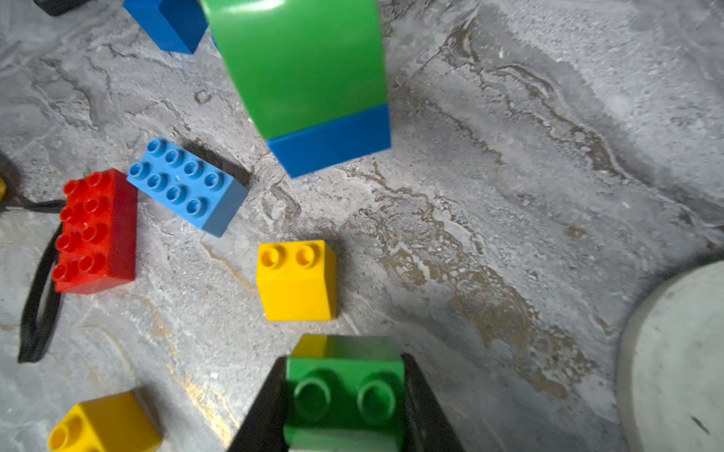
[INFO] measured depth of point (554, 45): 18 centimeters
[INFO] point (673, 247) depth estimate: 15 centimeters
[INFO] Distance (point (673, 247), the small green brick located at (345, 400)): 16 centimeters
